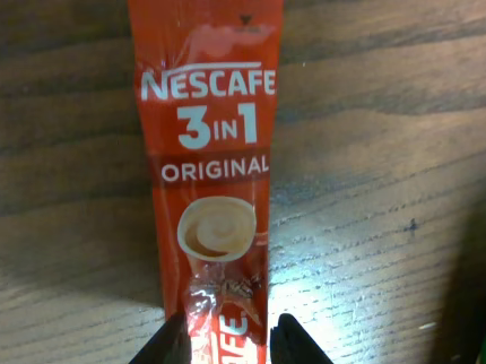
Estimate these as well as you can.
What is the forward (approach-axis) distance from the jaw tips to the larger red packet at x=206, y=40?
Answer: approximately 0.010 m
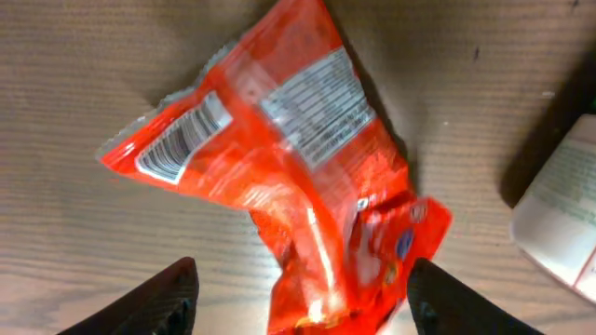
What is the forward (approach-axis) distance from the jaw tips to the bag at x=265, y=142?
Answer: approximately 0.034 m
